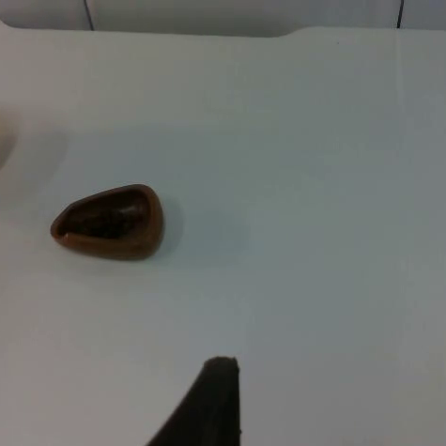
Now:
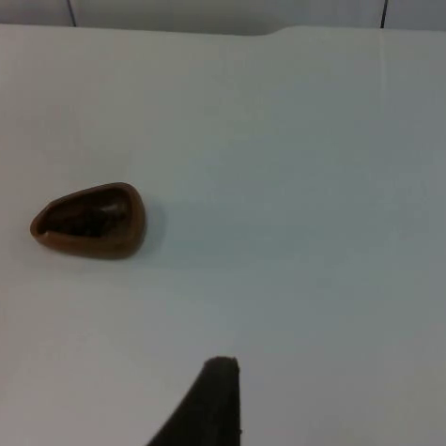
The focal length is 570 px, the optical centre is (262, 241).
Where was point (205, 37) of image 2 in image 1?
[220, 38]
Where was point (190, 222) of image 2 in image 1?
[206, 223]
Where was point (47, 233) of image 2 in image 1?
[67, 234]
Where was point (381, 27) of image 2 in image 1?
[397, 27]
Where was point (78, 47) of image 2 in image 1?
[95, 49]
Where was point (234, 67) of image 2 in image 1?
[249, 68]
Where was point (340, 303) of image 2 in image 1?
[356, 305]
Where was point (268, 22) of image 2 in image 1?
[283, 22]
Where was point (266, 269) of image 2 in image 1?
[282, 271]
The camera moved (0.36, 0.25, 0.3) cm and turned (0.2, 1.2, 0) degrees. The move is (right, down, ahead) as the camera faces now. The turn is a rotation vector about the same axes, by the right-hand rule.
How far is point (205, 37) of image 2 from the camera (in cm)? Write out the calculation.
In image 1: (220, 38)
Lens distortion: small
With the camera's turn undone = (220, 38) rotated by (-0.2, -1.2, 0) degrees = (208, 40)
Disparity in x = 208 - 205 = 3 px, too small to triangulate
Estimated depth ≈ 71.1 cm
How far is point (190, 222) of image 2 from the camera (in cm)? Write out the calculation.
In image 1: (206, 223)
Lens distortion: small
With the camera's turn undone = (206, 223) rotated by (-0.2, -1.2, 0) degrees = (194, 225)
Disparity in x = 194 - 190 = 4 px, too small to triangulate
Estimated depth ≈ 51.4 cm
